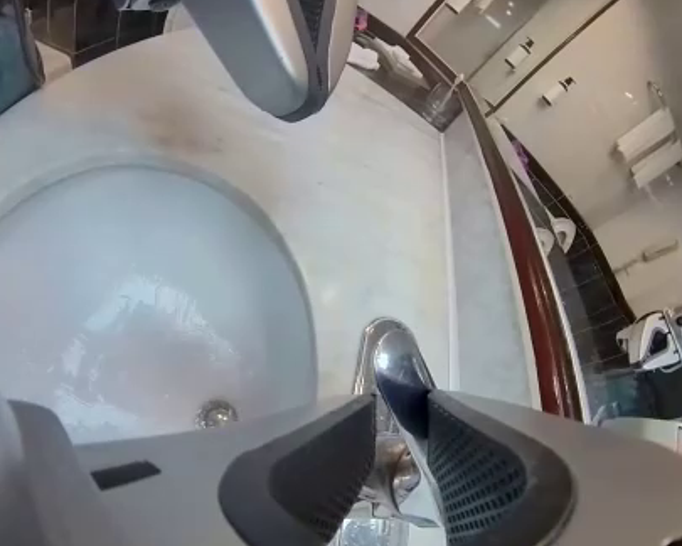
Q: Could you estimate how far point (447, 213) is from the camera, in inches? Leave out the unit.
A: 16.5
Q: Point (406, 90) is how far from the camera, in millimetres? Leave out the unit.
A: 681
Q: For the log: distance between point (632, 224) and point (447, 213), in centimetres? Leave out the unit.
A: 162.1
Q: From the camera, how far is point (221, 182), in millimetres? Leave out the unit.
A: 251
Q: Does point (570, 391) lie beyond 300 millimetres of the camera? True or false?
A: False
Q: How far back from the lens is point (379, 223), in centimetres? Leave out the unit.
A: 32.7
